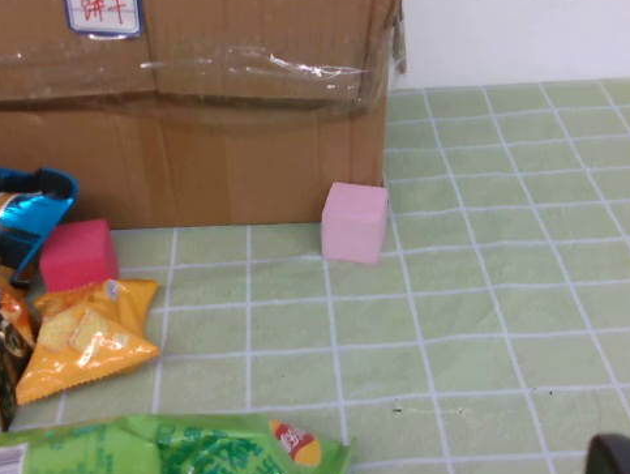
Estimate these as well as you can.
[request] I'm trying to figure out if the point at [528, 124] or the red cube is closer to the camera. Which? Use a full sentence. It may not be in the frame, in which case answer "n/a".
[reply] Of the point at [528, 124] and the red cube, the camera is closer to the red cube.
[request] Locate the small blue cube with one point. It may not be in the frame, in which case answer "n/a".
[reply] n/a
